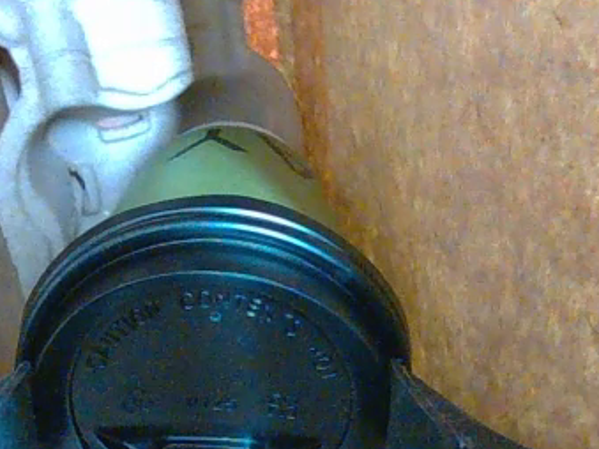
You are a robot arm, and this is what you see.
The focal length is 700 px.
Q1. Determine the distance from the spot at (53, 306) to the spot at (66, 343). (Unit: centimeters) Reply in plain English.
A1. The distance from the spot at (53, 306) to the spot at (66, 343) is 0.8 cm.

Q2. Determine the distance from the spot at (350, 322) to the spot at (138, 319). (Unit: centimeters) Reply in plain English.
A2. The distance from the spot at (350, 322) to the spot at (138, 319) is 4.0 cm.

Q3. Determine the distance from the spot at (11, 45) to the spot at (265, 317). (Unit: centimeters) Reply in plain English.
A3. The distance from the spot at (11, 45) to the spot at (265, 317) is 15.6 cm.

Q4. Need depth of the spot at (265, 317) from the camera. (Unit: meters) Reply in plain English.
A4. From where the picture was taken, the spot at (265, 317) is about 0.129 m away.

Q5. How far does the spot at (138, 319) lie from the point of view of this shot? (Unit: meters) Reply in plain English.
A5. In this image, the depth of the spot at (138, 319) is roughly 0.127 m.

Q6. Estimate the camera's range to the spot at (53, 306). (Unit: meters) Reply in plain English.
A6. Along the camera's viewing axis, the spot at (53, 306) is 0.129 m out.

